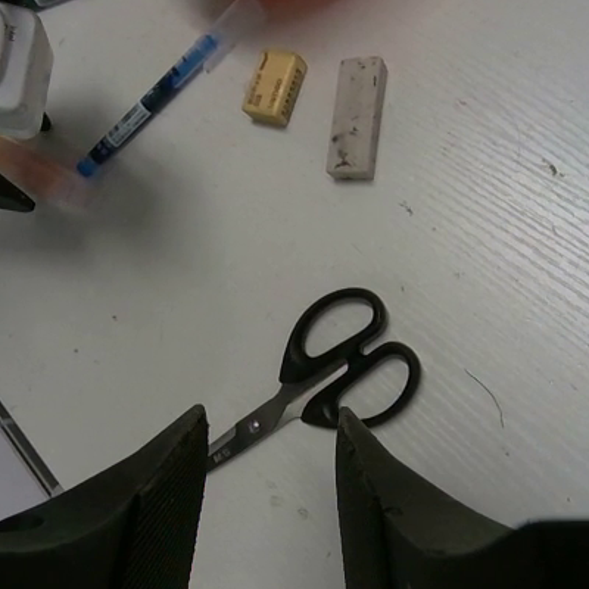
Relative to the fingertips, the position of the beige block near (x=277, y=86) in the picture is higher.
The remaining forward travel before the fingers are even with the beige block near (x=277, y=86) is 20.0 cm.
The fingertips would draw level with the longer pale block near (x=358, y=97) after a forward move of 17.9 cm.
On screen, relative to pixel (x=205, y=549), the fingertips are higher.
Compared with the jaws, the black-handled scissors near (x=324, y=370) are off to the right.
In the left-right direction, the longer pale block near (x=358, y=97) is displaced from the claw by 3.4 cm to the right.
